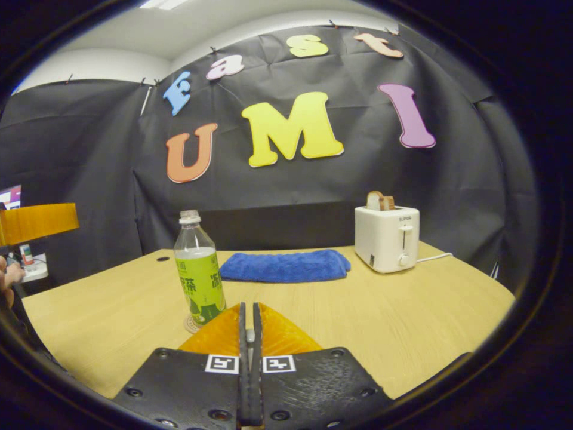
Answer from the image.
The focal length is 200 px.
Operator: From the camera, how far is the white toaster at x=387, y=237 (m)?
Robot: 0.437
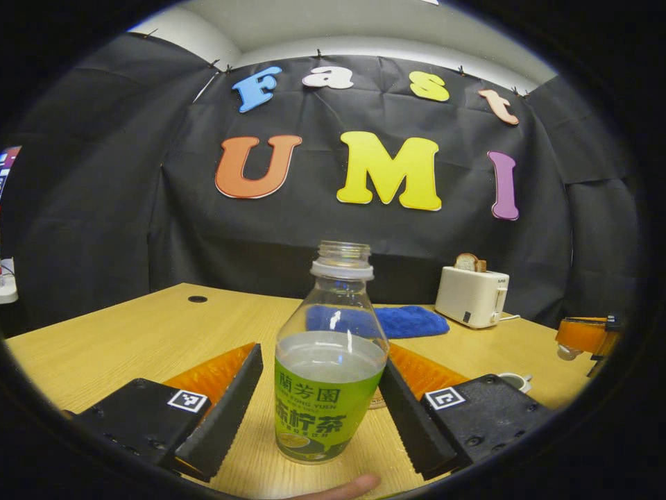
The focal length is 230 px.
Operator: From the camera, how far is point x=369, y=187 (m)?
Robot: 0.604
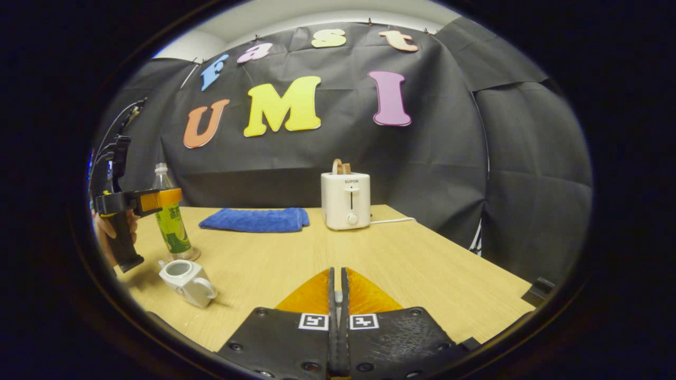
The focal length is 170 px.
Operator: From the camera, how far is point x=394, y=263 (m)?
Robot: 0.299
